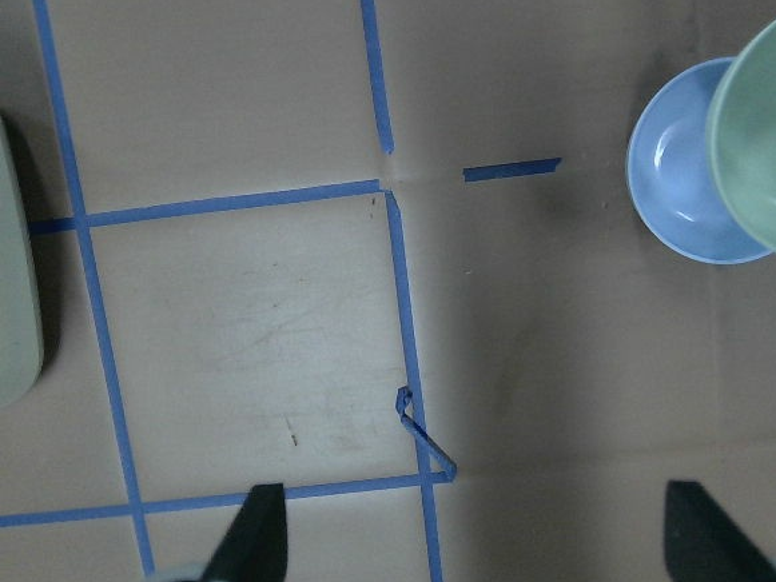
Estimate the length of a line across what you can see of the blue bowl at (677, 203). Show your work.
Real size ≈ 12.8 cm
Edge pixels: (671, 80), (707, 262)
Apparent size = √((707 − 671)² + (262 − 80)²) = 186 px
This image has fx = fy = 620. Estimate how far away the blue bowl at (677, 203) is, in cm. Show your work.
Depth = focal length × real size / apparent size = 620 × 12.8 / 186 = 42.7 cm
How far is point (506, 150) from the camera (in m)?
0.465
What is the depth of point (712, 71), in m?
0.424
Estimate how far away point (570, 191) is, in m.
0.469
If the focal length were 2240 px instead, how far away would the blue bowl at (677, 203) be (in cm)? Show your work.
Depth = focal length × real size / apparent size = 2240 × 12.8 / 186 = 154.2 cm
